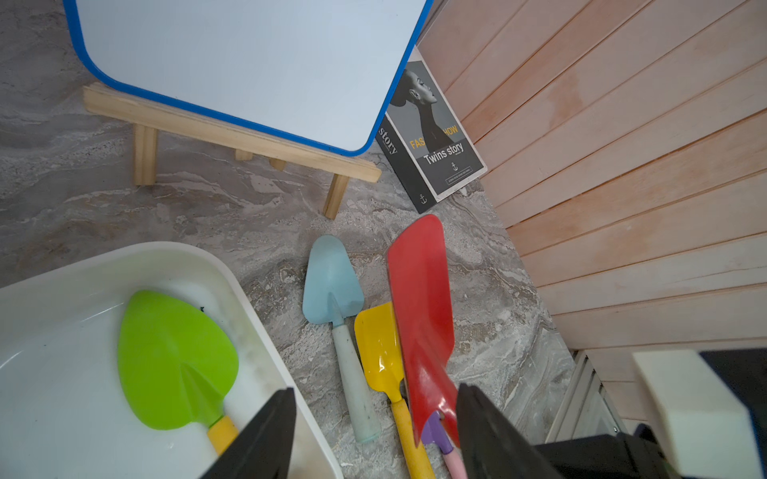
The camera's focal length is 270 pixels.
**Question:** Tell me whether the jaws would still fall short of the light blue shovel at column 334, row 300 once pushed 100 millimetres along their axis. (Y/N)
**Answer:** Y

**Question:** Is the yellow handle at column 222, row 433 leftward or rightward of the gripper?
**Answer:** left

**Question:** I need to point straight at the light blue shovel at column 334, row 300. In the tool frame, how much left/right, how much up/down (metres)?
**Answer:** left by 0.047 metres, down by 0.098 metres

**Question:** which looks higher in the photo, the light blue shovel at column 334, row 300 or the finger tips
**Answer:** the light blue shovel at column 334, row 300

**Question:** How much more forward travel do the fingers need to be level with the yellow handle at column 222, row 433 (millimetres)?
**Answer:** 60 millimetres

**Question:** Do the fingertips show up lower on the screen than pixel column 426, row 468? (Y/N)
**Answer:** N

